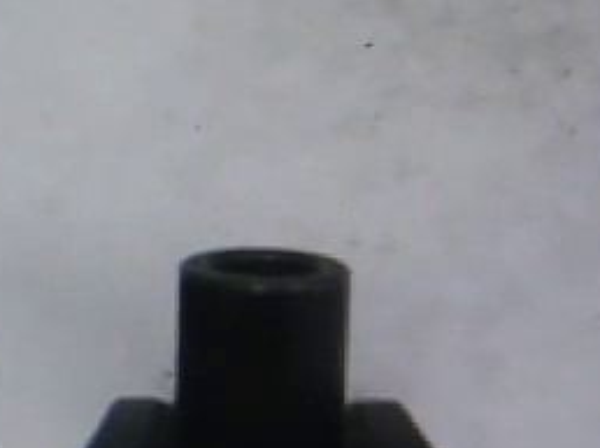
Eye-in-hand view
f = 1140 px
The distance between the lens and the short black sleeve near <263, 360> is 11.1 cm.
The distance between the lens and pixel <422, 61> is 30.9 cm.
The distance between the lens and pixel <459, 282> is 31.4 cm.
